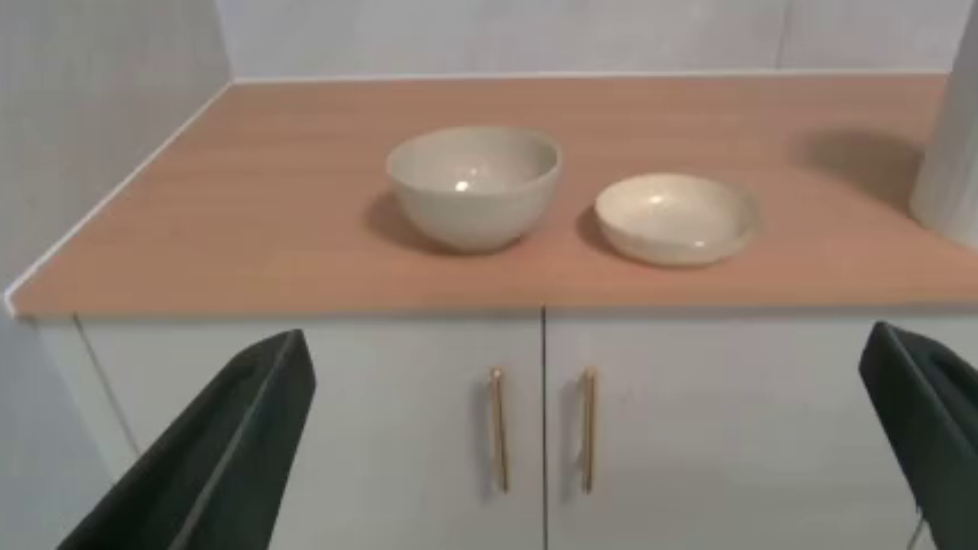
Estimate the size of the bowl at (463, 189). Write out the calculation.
Actual size ≈ 11.9 cm
Edge pixels: (396, 189), (553, 189)
Size in the image = 553 − 396 = 157 px
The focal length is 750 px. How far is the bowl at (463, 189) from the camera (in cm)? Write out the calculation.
Depth = focal length × actual size / size in the image = 750 × 11.9 / 157 = 56.8 cm
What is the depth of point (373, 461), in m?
0.720
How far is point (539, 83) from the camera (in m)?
1.027
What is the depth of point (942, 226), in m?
0.643
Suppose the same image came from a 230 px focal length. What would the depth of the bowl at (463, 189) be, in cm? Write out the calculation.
Depth = focal length × actual size / size in the image = 230 × 11.9 / 157 = 17.4 cm
